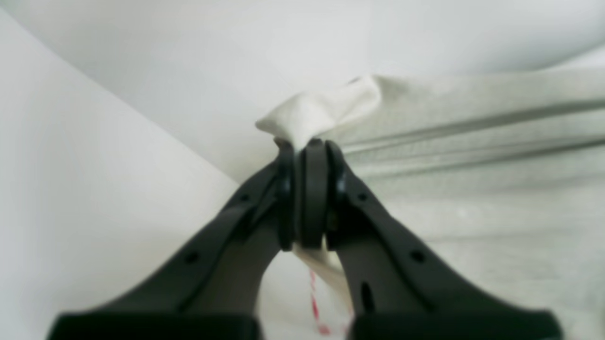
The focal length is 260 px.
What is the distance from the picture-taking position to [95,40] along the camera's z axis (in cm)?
46.7

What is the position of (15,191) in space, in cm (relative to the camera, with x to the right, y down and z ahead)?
(-44.7, 2.9, 38.4)

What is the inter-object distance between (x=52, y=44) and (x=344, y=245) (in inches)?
26.54

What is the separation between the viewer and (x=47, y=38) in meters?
0.46

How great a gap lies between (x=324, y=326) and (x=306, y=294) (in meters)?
0.08

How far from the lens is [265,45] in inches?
18.30

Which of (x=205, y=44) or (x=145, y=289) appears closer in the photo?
(x=145, y=289)

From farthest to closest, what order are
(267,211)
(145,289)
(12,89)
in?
(12,89), (267,211), (145,289)

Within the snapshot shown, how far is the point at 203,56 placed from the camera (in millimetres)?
487

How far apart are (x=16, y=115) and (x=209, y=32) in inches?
13.33

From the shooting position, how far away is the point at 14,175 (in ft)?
1.27

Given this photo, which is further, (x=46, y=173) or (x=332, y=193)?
(x=46, y=173)

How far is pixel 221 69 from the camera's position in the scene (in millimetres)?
507

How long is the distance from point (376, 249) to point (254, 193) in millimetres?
43

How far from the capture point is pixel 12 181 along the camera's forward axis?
0.38m

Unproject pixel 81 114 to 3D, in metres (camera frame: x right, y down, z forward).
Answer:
(-0.444, -0.115, 0.497)

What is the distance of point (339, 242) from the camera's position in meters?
0.10
